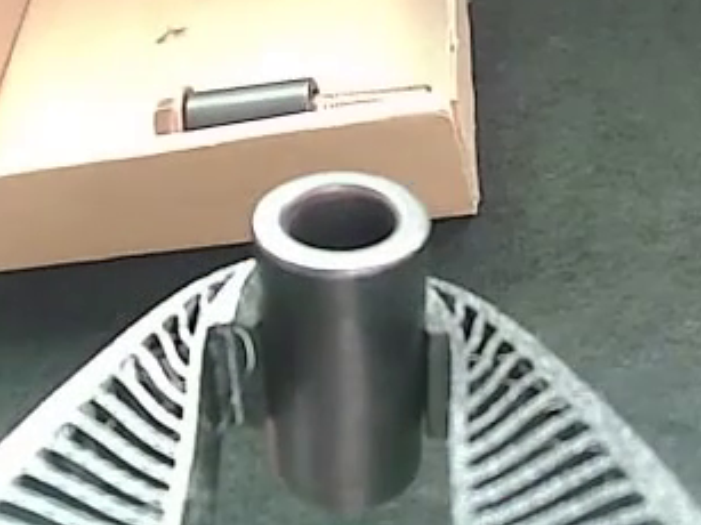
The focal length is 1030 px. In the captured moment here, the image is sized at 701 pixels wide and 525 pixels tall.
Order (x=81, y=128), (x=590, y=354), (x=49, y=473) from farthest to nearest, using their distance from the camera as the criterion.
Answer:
(x=81, y=128)
(x=590, y=354)
(x=49, y=473)

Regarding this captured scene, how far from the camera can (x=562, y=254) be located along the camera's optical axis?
23.5 centimetres

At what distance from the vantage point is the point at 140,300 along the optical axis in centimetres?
25.8

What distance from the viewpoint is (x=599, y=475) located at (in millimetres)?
97

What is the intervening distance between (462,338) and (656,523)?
0.110 ft

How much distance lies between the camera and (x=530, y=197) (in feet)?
0.806

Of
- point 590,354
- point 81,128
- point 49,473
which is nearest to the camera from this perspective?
point 49,473

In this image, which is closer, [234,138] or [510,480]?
[510,480]

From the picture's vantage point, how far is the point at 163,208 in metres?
0.249

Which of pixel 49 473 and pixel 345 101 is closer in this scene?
pixel 49 473

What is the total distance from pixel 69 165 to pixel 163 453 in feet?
0.485

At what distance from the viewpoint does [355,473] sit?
12.3cm

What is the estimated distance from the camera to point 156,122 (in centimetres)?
26.3

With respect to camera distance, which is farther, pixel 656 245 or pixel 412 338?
pixel 656 245

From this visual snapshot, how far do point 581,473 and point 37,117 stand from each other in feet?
0.791

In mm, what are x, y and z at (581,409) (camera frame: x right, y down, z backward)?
(23, 14, -104)

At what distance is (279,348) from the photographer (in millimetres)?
115

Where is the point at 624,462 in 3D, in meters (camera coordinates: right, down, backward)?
(0.025, 0.018, -0.097)

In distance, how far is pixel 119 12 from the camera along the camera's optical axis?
31.7cm

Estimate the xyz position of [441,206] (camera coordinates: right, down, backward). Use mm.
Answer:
(22, -13, -244)

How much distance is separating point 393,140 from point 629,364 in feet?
0.222

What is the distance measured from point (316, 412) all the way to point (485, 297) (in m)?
0.120

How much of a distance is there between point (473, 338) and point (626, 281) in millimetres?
118
